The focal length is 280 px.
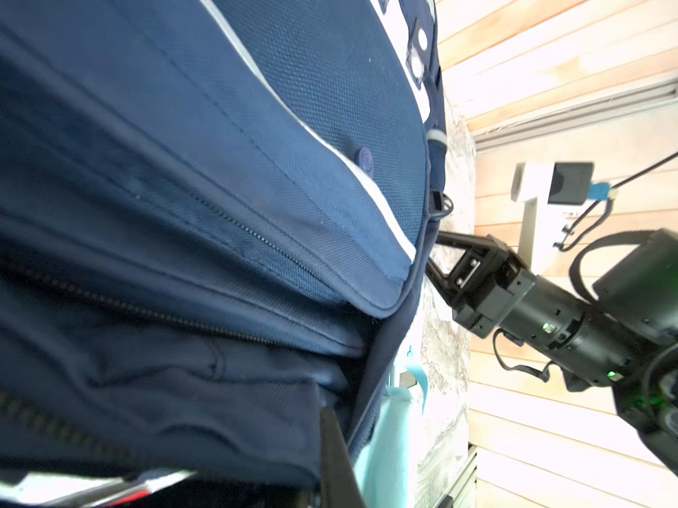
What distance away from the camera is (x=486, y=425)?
0.732 m

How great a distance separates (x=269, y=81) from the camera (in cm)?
8.8

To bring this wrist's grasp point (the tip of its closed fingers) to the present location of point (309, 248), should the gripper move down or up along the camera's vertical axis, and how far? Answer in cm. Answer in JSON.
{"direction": "up", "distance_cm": 5.5}

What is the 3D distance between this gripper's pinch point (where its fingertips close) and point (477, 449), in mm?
833

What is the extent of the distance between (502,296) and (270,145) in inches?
9.05

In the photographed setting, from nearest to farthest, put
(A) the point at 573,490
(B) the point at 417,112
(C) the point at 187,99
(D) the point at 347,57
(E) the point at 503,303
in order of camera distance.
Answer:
(C) the point at 187,99
(D) the point at 347,57
(B) the point at 417,112
(E) the point at 503,303
(A) the point at 573,490

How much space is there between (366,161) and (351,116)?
0.84 inches

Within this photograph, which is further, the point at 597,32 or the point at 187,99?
the point at 597,32

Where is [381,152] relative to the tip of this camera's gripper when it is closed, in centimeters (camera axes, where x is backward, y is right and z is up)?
(-6.4, 3.1, 10.4)

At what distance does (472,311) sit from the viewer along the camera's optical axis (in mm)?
256

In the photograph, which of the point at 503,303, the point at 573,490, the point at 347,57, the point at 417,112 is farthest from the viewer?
the point at 573,490

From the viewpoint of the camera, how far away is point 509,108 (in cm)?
69.6

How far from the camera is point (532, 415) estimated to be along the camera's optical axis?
685 mm

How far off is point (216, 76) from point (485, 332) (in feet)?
0.860

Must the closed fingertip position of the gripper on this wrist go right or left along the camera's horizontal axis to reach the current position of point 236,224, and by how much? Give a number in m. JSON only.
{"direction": "left", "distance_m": 0.019}

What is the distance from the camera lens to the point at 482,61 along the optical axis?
0.562m

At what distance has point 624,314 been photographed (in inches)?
9.35

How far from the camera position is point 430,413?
0.484 metres

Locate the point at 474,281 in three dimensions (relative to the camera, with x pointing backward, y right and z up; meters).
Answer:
(-0.267, 0.120, -0.024)

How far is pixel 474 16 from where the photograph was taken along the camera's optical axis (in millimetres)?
478

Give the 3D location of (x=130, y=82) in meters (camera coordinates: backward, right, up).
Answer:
(-0.053, -0.041, 0.032)

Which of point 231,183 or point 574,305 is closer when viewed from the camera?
point 231,183

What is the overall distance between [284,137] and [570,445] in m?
0.857

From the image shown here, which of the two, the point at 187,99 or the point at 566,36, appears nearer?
the point at 187,99

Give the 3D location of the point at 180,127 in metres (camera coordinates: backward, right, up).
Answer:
(-0.061, -0.035, 0.026)

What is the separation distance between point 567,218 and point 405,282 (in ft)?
0.541

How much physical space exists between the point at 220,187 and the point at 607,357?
316mm
